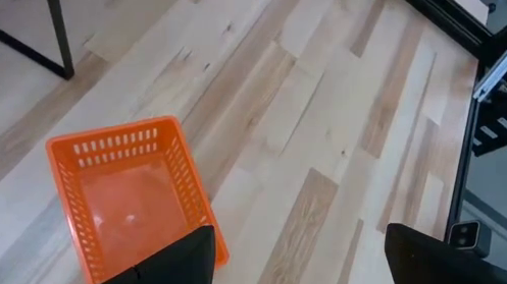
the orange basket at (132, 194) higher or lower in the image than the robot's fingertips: higher
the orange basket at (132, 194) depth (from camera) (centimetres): 34.8
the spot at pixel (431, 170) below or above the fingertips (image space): above
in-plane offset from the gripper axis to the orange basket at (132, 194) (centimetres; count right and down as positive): -15.7, 7.6
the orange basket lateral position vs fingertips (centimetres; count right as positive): -15.7
